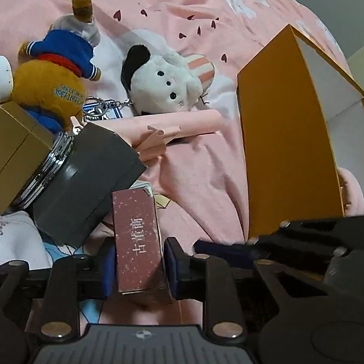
**Judging by the image, how wide do you think the small picture box seen at <139, 246> is? Answer in centimeters.**
2.2 cm

**Which sits in front relative to the camera, the grey case seen at <89, 180> or the open orange box seen at <298, 133>?
A: the grey case
B: the open orange box**
A

